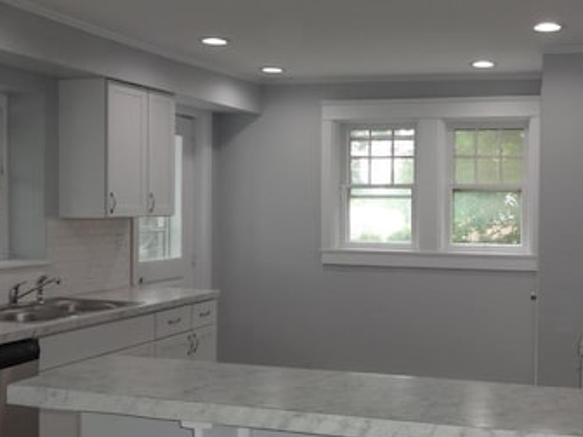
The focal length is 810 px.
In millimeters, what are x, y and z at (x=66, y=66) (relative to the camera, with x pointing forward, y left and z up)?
(4181, 1091, 744)

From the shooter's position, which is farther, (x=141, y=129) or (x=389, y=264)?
(x=389, y=264)

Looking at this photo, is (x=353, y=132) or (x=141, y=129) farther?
(x=353, y=132)

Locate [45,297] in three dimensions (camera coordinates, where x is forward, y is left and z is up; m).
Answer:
(4.55, 1.30, -0.43)

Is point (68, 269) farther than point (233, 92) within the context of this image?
No

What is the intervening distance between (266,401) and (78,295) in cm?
344

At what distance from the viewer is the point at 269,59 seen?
518 cm

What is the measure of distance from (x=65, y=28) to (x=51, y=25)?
0.35 feet

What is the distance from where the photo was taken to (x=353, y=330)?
19.4 feet

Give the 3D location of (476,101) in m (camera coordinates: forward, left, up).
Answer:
(5.51, -1.27, 0.81)

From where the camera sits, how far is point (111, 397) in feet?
5.24

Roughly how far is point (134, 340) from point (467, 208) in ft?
8.57

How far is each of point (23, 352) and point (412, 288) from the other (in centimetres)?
297

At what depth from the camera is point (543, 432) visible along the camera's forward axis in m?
1.28

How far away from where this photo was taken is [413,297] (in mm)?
5727

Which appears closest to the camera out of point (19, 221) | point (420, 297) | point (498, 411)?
point (498, 411)

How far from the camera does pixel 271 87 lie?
6.15 metres

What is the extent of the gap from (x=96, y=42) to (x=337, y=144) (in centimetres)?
216

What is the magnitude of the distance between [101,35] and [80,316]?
1505 mm

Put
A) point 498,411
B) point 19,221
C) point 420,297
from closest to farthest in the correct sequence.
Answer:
point 498,411
point 19,221
point 420,297

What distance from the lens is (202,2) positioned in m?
3.74

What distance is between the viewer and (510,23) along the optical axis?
3924 mm

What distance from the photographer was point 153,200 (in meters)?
4.92
